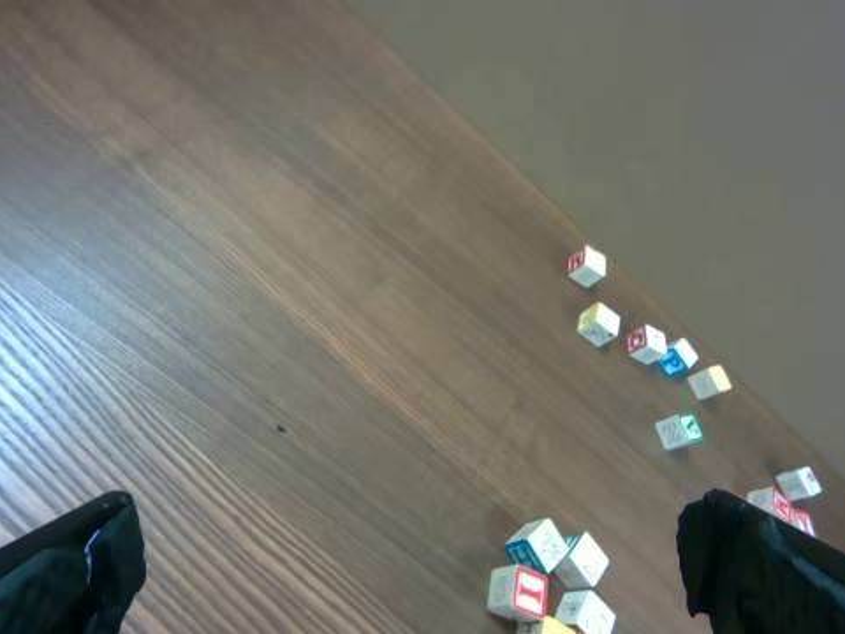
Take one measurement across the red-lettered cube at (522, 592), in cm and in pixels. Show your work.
Actual size ≈ 3.9 cm
Edges: (490, 590), (546, 595)
Size in the image = √((546 − 490)² + (595 − 590)²) = 56 px
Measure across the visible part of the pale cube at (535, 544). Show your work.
Actual size ≈ 3.5 cm
Edges: (521, 530), (556, 564)
Size in the image = √((556 − 521)² + (564 − 530)²) = 49 px
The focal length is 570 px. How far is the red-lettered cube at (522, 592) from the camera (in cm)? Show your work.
Depth = focal length × actual size ÷ size in the image = 570 × 3.9 ÷ 56 = 39.7 cm
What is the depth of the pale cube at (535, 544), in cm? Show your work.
Depth = focal length × actual size ÷ size in the image = 570 × 3.5 ÷ 49 = 40.7 cm
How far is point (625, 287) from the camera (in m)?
0.69
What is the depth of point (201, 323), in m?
0.40
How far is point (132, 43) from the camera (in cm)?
48.6
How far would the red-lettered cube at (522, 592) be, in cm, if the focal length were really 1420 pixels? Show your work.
Depth = focal length × actual size ÷ size in the image = 1420 × 3.9 ÷ 56 = 98.9 cm
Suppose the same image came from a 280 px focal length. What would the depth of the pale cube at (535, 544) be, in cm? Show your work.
Depth = focal length × actual size ÷ size in the image = 280 × 3.5 ÷ 49 = 20.0 cm
